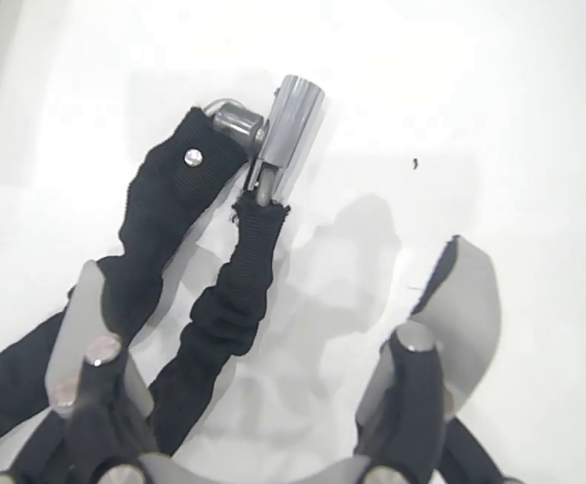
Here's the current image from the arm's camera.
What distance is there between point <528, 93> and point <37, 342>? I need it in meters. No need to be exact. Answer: 0.24
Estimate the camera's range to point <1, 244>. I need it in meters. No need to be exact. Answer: 0.16
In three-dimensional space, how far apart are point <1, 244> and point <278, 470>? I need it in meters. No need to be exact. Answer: 0.18
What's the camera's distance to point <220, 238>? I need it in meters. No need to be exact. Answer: 0.16
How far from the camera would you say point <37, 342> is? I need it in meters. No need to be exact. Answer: 0.14
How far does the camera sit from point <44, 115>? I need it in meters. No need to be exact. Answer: 0.15
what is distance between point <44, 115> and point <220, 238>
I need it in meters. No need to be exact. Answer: 0.10
